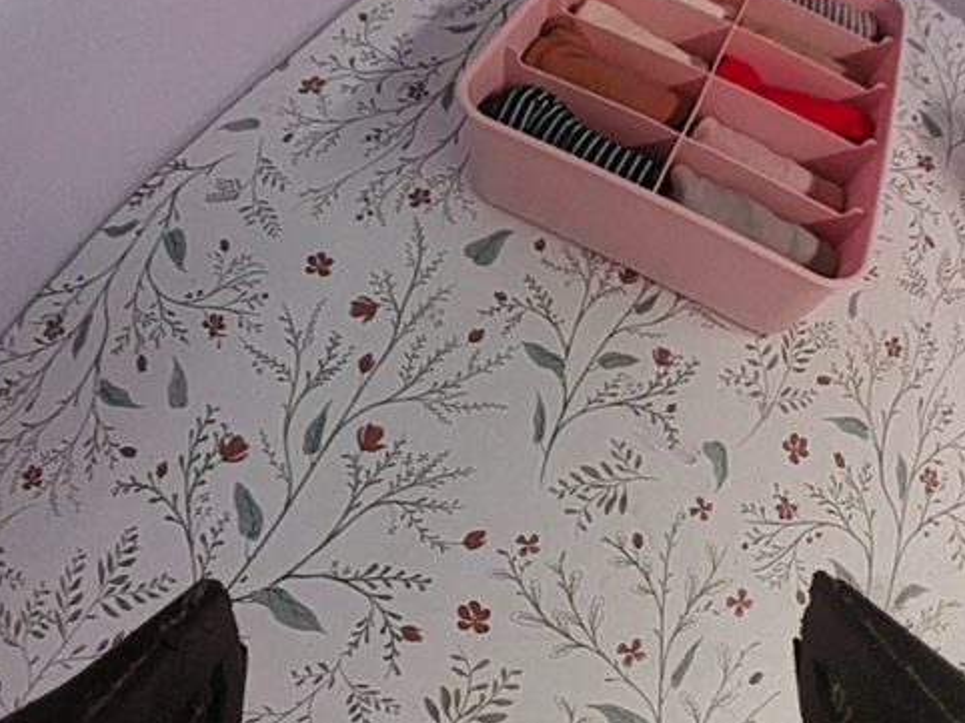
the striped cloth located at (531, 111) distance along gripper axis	310 millimetres
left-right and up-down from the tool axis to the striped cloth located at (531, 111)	5 millimetres to the right / 13 millimetres up
